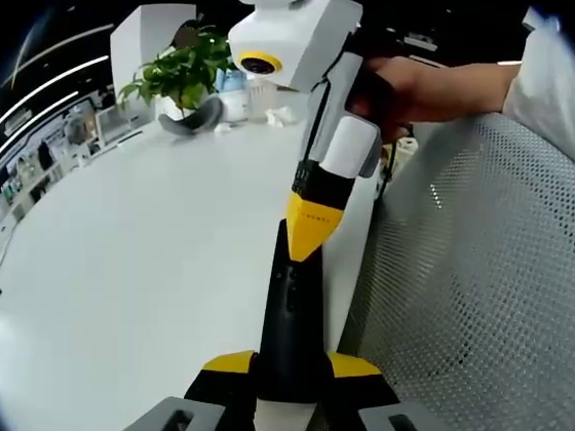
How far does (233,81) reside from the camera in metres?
0.494

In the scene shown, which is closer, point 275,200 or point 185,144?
point 275,200

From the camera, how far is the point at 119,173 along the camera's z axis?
1.245 feet

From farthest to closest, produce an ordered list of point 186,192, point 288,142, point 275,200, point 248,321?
point 288,142, point 186,192, point 275,200, point 248,321

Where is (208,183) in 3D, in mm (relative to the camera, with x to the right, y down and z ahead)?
(-108, -47, 286)

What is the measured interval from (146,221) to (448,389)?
0.316 m

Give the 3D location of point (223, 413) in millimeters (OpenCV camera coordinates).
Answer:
(-22, 63, 46)

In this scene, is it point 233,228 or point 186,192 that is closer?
point 233,228

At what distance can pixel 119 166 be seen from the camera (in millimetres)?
424

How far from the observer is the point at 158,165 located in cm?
37.0

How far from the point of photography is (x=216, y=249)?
0.611ft

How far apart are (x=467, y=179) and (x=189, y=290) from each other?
0.226 meters

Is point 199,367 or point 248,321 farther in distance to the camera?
point 248,321

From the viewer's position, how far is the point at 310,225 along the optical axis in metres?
0.133

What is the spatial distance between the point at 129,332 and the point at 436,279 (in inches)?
8.86

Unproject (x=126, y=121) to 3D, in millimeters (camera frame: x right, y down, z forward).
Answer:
(-1966, -1242, 1957)

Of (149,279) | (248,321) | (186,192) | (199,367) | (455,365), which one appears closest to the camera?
(455,365)

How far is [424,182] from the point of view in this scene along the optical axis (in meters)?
0.164

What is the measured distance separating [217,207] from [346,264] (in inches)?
6.03

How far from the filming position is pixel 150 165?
0.380 meters

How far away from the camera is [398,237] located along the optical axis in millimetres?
169

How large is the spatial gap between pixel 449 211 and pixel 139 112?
3196 mm

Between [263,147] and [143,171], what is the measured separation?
24.6 centimetres
